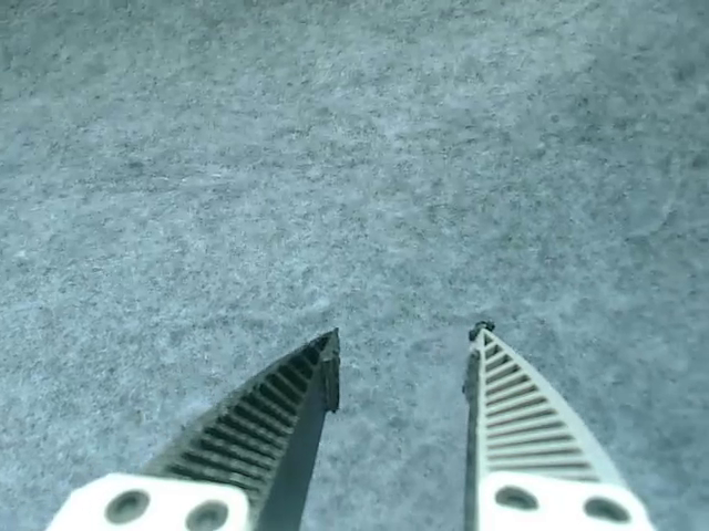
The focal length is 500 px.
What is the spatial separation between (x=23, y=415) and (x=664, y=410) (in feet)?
0.688

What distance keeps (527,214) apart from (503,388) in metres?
0.082

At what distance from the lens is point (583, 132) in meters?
0.174

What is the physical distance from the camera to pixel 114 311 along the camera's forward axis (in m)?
0.189

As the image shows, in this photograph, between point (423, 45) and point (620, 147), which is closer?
point (620, 147)

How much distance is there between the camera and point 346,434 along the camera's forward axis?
15.5 centimetres

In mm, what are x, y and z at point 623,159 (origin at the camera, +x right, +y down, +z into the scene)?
(89, -35, 167)

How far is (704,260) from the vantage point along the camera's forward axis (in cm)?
15.0

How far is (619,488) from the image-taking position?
0.244 ft

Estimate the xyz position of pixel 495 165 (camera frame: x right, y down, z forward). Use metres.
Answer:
(0.050, -0.035, 0.176)

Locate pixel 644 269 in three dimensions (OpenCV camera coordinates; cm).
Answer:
(8.8, 0.2, 15.3)

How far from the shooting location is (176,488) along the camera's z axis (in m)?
0.074

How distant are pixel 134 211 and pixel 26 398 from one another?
3.13 inches

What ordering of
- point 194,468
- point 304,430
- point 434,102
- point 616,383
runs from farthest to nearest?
point 434,102
point 616,383
point 304,430
point 194,468

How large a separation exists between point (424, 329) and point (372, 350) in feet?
0.060

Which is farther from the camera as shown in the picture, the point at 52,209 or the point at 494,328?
the point at 52,209

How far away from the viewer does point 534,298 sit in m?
0.157

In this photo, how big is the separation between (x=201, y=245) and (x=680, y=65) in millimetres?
184

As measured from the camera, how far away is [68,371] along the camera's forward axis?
184 millimetres

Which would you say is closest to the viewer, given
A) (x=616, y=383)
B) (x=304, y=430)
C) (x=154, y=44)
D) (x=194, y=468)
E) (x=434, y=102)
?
(x=194, y=468)

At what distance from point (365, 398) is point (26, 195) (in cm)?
17.5

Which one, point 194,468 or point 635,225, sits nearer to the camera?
point 194,468

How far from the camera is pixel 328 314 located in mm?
169
